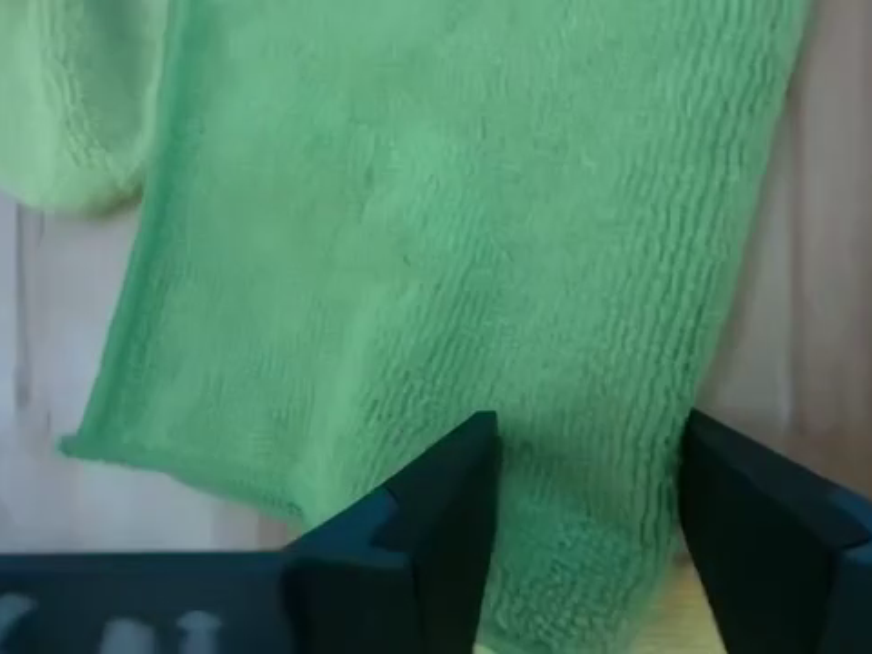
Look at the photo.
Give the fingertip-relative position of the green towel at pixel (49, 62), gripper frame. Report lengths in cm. 14.5 to the left / 7.1 up / 8.5 forward
